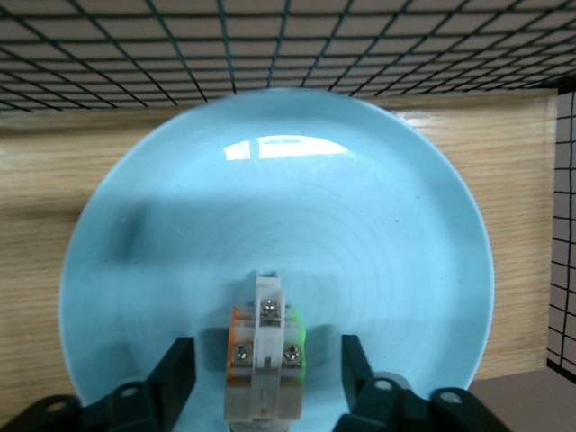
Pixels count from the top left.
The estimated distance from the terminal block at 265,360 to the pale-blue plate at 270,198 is 67 mm.
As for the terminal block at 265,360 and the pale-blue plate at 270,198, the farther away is the pale-blue plate.
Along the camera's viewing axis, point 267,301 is 138 mm out.
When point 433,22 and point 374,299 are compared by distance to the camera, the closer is point 433,22.
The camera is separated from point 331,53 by 107 mm.
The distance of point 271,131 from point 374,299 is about 92 mm.
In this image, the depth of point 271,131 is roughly 149 mm.
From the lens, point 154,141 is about 134 mm away.
